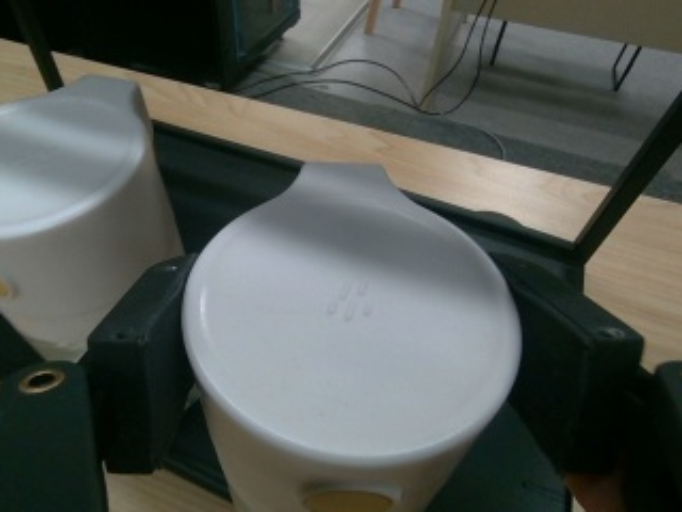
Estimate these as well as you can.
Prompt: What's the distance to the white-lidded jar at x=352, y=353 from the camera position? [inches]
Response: 3

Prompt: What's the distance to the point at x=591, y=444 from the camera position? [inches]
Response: 3

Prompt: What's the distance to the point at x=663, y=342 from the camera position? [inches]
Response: 10

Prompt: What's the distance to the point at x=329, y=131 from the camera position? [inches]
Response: 15

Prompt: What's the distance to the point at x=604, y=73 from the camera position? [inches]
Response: 73

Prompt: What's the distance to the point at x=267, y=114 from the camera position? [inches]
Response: 15

